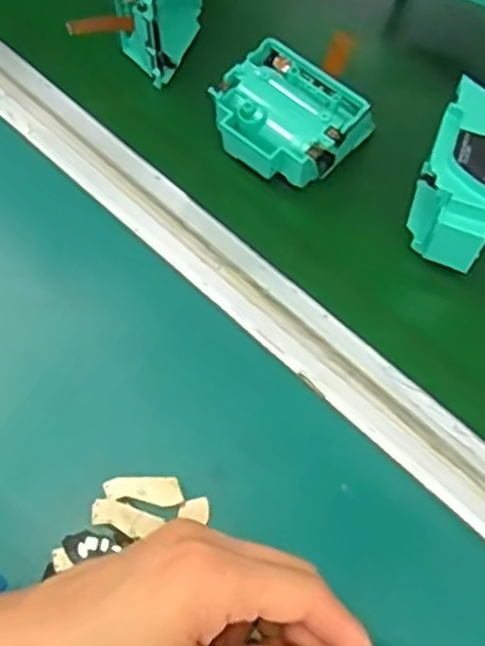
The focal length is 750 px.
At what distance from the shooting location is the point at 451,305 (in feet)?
1.369

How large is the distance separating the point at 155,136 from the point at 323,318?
0.545ft

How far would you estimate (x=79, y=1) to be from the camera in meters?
0.501

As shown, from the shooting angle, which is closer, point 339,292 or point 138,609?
point 138,609

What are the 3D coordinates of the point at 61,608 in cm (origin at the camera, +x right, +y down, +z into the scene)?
(-6.0, 9.5, 25.1)

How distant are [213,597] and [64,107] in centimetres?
31.7

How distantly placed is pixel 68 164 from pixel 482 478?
283mm

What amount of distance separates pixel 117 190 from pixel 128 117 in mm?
75

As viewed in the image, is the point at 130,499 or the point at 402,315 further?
the point at 402,315

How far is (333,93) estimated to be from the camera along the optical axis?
42.2 cm

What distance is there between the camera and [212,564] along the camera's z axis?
0.249 meters

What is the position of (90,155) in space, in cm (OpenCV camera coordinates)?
(-9.0, -9.9, 43.9)

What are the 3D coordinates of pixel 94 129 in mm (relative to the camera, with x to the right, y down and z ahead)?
(-89, -117, 446)

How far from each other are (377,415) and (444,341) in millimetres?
68

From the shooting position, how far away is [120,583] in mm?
251

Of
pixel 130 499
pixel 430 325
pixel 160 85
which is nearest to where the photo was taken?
pixel 130 499

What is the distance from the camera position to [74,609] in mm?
250

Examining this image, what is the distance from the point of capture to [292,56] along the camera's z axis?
1.418 ft

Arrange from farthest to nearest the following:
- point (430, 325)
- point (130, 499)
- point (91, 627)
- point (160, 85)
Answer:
point (160, 85) > point (430, 325) > point (130, 499) > point (91, 627)

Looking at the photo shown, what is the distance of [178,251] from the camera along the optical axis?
0.412 m

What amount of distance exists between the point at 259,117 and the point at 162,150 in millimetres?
77

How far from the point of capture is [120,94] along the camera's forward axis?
0.481 meters
